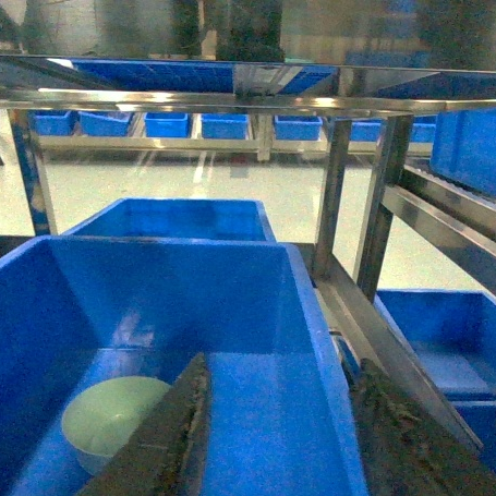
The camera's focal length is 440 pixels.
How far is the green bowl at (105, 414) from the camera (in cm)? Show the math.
Physical size ~ 10.2 cm
Opposite edges: (74, 447), (142, 376)
Apparent size = sqrt((142 - 74)**2 + (447 - 376)**2) = 98 px
Distance from the camera = focal length * physical size / apparent size = 440 * 10.2 / 98 = 45.8 cm
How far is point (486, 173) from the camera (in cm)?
81.6
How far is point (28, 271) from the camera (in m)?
0.536
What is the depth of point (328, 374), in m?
0.315
